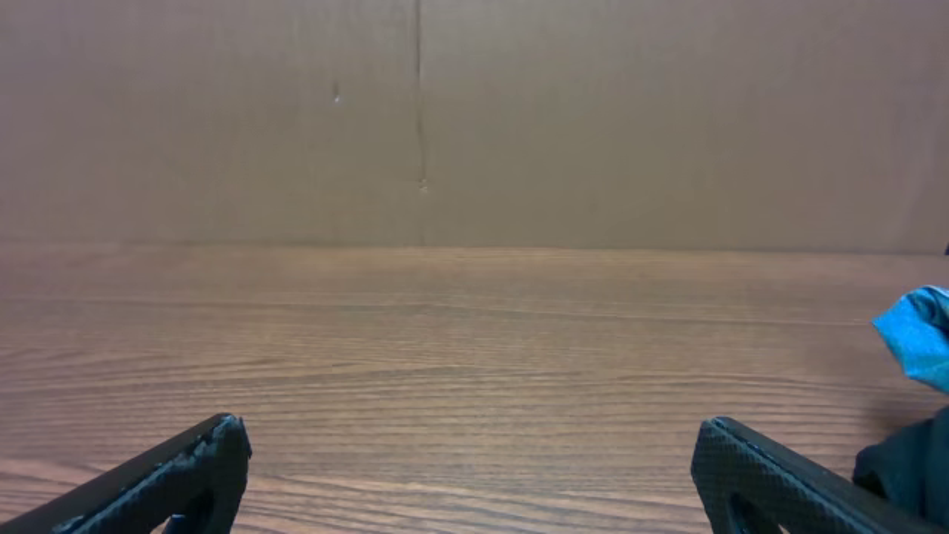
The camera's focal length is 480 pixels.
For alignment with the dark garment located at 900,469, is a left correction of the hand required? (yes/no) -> no
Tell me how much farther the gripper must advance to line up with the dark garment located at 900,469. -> 4.1 inches
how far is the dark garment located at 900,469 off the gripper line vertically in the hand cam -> down: 4.8 inches
